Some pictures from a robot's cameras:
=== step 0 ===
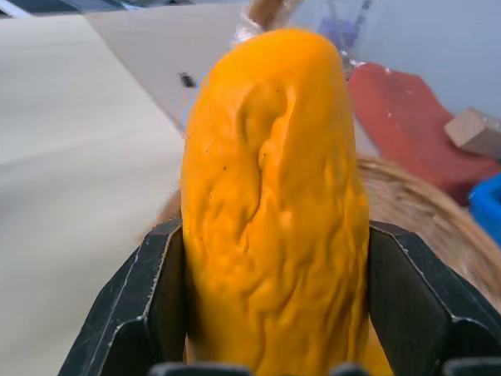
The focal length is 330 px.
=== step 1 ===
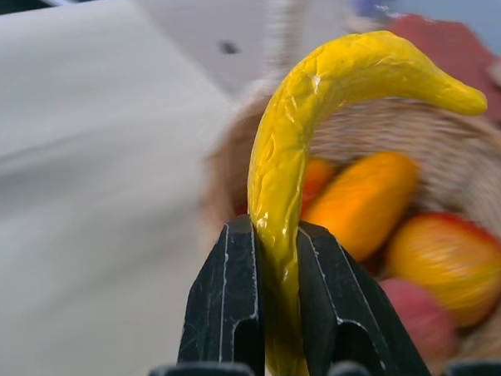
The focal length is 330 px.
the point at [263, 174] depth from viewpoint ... 9cm
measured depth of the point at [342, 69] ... 10cm
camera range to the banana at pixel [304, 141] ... 9cm
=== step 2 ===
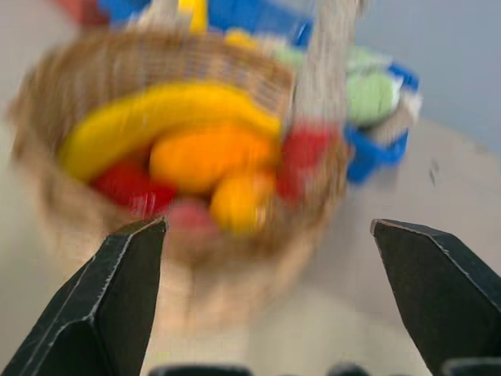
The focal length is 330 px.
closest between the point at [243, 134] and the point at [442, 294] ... the point at [442, 294]
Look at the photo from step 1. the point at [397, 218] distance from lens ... 23cm
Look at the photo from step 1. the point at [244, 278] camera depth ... 6cm
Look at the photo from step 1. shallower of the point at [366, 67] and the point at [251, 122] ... the point at [366, 67]
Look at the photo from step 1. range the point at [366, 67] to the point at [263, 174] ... 5cm
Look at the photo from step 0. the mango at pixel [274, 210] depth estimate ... 7cm
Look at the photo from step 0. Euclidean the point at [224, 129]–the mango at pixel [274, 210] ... 2cm
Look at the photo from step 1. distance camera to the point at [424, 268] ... 19cm
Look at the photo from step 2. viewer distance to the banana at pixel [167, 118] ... 24cm
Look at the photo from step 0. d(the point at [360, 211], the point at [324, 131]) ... 2cm
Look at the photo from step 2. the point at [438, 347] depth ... 7cm
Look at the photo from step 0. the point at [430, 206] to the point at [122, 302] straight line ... 21cm
